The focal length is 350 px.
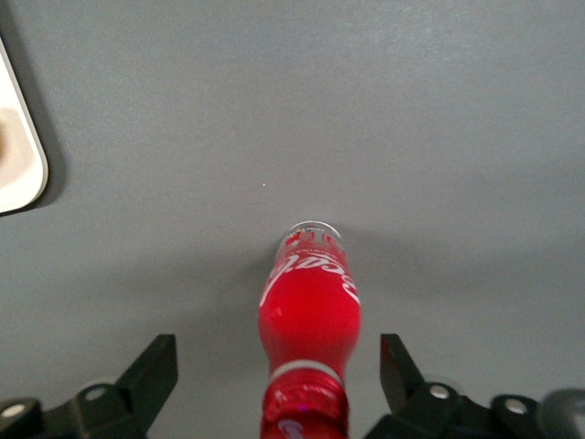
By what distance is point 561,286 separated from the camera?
288 millimetres

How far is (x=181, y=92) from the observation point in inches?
10.27

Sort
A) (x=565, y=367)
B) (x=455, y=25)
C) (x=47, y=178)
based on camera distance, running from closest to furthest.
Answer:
1. (x=455, y=25)
2. (x=47, y=178)
3. (x=565, y=367)

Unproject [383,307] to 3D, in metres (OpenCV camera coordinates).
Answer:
(0.072, 0.073, 0.293)

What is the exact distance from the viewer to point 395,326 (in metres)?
0.297

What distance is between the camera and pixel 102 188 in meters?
0.276

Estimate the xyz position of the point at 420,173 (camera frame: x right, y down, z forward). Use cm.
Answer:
(9.6, -3.6, 27.1)

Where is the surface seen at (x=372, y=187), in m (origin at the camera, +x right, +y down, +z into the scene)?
(0.059, -0.026, 0.273)

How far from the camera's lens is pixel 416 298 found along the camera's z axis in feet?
0.956

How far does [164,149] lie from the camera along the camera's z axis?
0.884 ft

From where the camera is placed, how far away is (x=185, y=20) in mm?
251

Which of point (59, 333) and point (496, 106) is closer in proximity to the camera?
point (496, 106)

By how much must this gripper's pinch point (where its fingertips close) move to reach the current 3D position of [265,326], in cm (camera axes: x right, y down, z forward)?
(-0.4, -0.6, 0.0)

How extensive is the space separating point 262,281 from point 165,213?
95mm

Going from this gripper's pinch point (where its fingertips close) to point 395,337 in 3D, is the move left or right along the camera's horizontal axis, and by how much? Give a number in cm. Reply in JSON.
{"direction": "right", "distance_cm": 4.6}

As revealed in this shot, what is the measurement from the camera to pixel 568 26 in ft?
0.814

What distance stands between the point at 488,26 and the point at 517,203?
5.24 inches

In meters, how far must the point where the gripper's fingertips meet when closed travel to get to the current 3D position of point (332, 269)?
0.044

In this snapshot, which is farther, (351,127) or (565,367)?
(565,367)

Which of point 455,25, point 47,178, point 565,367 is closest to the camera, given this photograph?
point 455,25

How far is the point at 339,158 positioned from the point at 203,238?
4.92 inches

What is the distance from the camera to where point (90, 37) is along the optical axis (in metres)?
0.254

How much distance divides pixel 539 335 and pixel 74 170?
0.405 metres

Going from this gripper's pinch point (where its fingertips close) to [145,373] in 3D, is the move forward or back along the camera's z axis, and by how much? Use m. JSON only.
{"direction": "back", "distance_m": 0.039}

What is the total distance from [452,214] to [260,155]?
0.513 ft

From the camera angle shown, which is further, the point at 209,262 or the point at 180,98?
the point at 209,262

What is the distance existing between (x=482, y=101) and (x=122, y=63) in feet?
0.878
